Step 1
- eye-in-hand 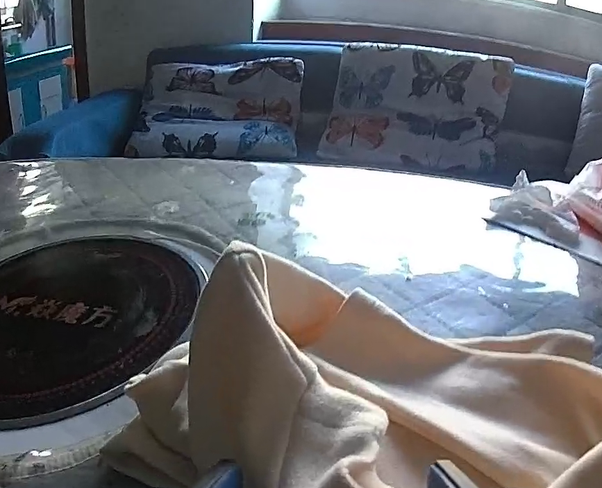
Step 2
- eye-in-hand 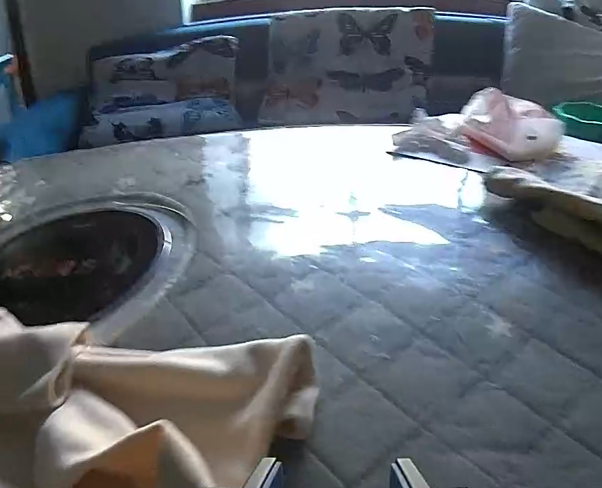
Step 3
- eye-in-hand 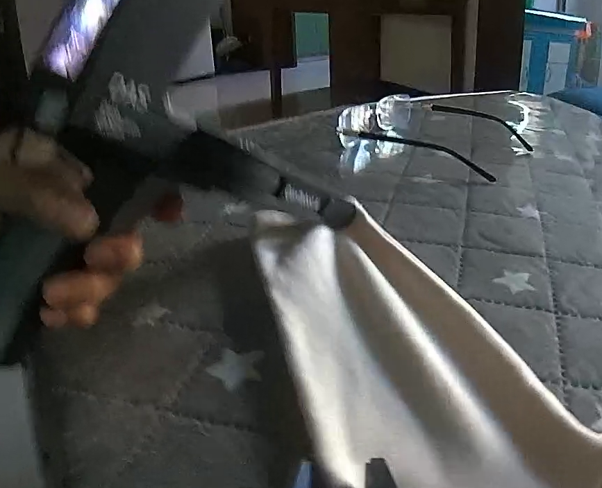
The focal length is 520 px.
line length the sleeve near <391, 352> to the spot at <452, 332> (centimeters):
2.6
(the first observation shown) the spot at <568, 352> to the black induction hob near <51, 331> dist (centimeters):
32.3
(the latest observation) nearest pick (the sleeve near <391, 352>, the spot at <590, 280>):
sleeve near <391, 352>
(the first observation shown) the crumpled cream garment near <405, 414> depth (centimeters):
18.8
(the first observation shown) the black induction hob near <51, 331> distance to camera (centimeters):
32.2
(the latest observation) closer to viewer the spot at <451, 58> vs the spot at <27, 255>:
spot at <27, 255>
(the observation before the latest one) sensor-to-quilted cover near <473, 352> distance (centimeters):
30.1
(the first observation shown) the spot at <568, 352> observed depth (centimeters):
23.9
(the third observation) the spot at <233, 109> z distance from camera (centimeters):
339.3
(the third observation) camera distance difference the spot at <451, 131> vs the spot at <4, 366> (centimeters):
33.5
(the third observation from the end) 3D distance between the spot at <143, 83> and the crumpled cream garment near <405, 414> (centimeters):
216.4
